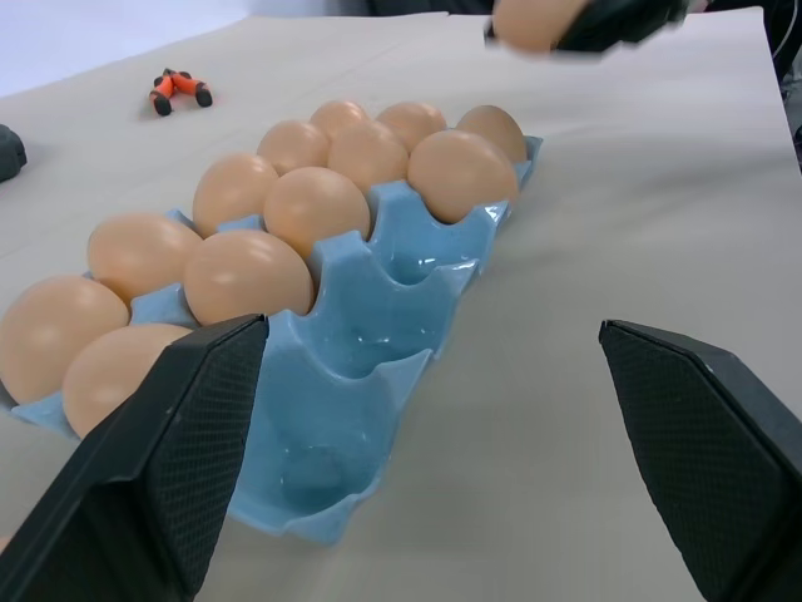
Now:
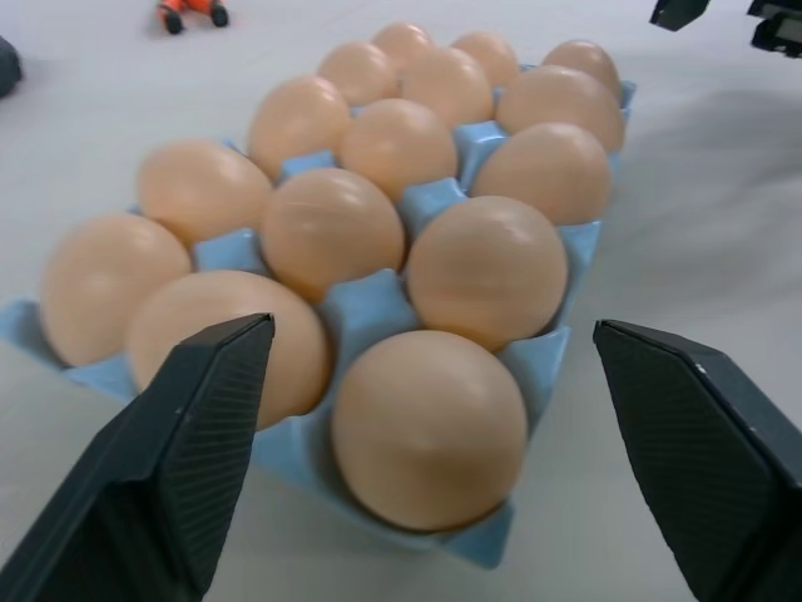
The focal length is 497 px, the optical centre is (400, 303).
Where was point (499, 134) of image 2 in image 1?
[406, 191]
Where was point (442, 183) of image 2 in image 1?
[346, 236]
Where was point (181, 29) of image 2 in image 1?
[170, 111]
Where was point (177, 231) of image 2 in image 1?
[118, 289]
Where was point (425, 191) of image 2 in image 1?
[329, 244]
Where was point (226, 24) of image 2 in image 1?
[210, 104]
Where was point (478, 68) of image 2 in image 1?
[392, 137]
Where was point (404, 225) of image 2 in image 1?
[311, 275]
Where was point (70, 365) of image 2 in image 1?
[16, 404]
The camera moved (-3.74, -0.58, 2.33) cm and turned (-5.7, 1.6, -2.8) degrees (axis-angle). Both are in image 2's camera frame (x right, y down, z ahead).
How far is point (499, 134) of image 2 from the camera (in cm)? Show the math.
Match in image 1: (406, 191)
Lens distortion: small
With the camera's turn undone = (406, 191) rotated by (5.7, -1.6, 2.8) degrees = (399, 138)
Parallax in x = 399 - 499 = -100 px
Pixels from centre = 399 - 400 = -1 px
Depth = (focal length · move right - pixels from centre · move ahead) / parallax = (497 · (-3.74) - (-1) · 2.33) / (-100) = (-1858.78 - (-2.33)) / (-100) = -1856.45 / (-100) = 18.6 cm
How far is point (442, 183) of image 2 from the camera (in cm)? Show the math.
Match in image 1: (346, 236)
Lens distortion: small
With the camera's turn undone = (346, 236) rotated by (5.7, -1.6, 2.8) degrees = (335, 182)
Parallax in x = 335 - 442 = -107 px
Pixels from centre = 335 - 400 = -65 px
Depth = (focal length · move right - pixels from centre · move ahead) / parallax = (497 · (-3.74) - (-65) · 2.33) / (-107) = (-1858.78 - (-151.45)) / (-107) = -1707.33 / (-107) = 16.0 cm
